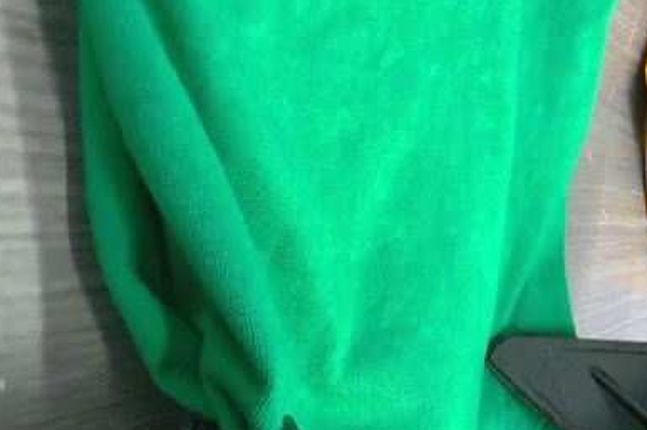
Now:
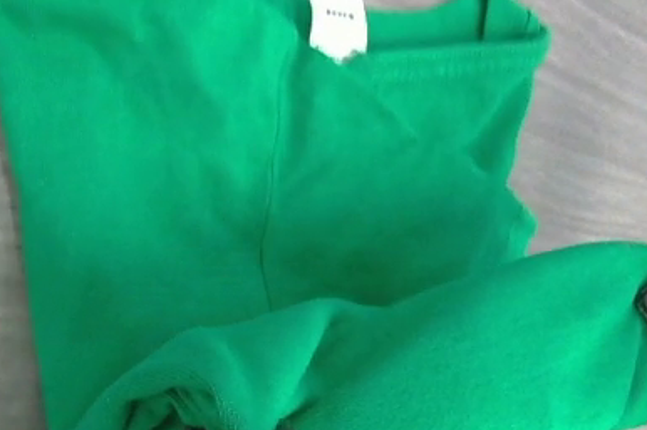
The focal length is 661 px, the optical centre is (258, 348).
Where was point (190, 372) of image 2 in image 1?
moved
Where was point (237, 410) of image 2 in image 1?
moved
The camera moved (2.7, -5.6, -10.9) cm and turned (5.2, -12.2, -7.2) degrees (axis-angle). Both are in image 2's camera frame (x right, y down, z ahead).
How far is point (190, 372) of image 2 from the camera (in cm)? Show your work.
Match in image 1: it moved, so can't triangulate
Depth by eye ≈ 13.4 cm
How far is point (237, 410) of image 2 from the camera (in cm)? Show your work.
Match in image 1: it moved, so can't triangulate
Depth by eye ≈ 12.7 cm
